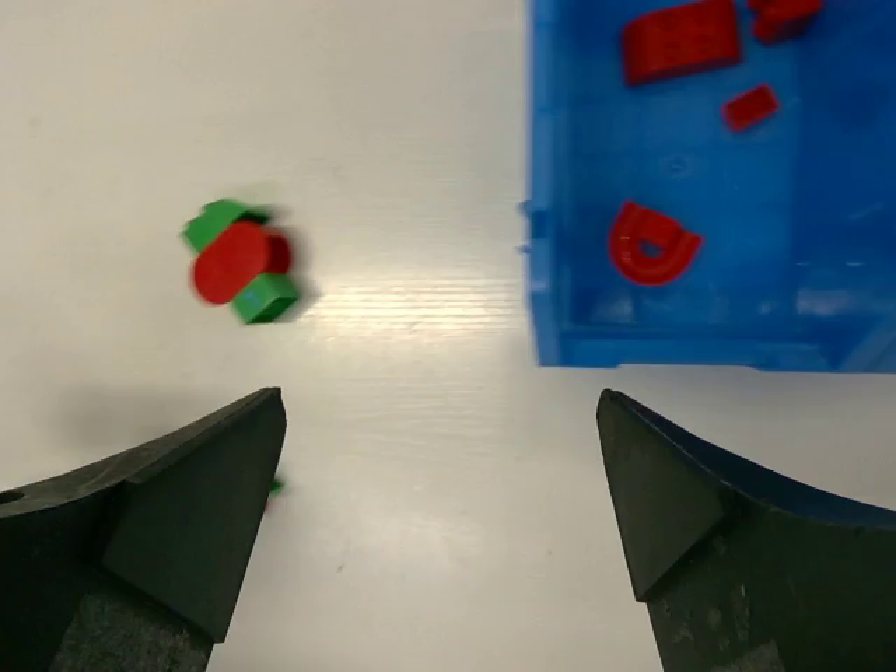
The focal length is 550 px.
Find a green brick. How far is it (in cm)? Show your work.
Position in the image: (272, 293)
Edges: (243, 319), (289, 276)
Size in pixels = sqrt((289 - 243)**2 + (319 - 276)**2) = 63 px
True size ~ 4.1 cm
Depth = focal length * true size / size in pixels = 550 * 4.1 / 63 = 35.8 cm
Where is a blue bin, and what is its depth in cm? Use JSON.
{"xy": [788, 287], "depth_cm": 30.6}
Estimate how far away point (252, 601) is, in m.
0.40
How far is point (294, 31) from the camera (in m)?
0.37
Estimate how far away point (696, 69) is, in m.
0.30
